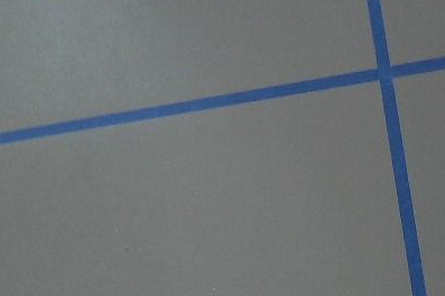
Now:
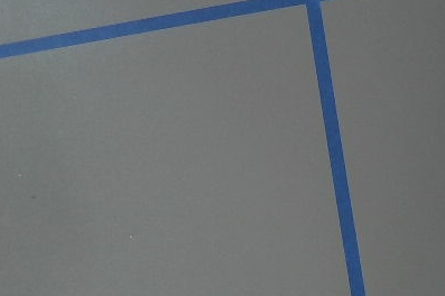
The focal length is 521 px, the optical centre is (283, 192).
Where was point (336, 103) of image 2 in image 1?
[408, 172]
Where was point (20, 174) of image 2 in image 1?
[116, 231]
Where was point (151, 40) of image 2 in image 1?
[237, 113]
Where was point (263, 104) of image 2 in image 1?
[339, 172]
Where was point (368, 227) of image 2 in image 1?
[438, 290]
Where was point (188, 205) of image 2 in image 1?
[267, 264]
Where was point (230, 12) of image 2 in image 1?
[309, 88]
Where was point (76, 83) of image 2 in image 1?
[169, 150]
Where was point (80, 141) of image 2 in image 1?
[170, 202]
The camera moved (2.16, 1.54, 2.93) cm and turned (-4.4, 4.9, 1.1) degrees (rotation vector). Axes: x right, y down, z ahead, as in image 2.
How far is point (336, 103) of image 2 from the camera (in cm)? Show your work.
Same point in image 1: (408, 172)
Lens distortion: small
With the camera's turn undone = (408, 172) rotated by (4.4, -4.9, -1.1) degrees = (362, 130)
Shift in y = 130 - 103 = 27 px
Pixels from centre = 130 - 192 = -62 px
Depth = (focal length * move down - pixels from centre * move ahead) / shift = (521 * 1.54 - (-62) * 2.93) / 27 = (802.34 - (-181.66)) / 27 = 984 / 27 = 36.4 cm
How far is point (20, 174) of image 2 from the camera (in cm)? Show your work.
Same point in image 1: (116, 231)
Lens distortion: small
With the camera's turn undone = (116, 231) rotated by (4.4, -4.9, -1.1) degrees = (66, 195)
Shift in x = 66 - 20 = 46 px
Pixels from centre = 66 - 283 = -217 px
Depth = (focal length * move right - pixels from centre * move ahead) / shift = (521 * 2.16 - (-217) * 2.93) / 46 = (1125.36 - (-635.81)) / 46 = 1761.17 / 46 = 38.3 cm
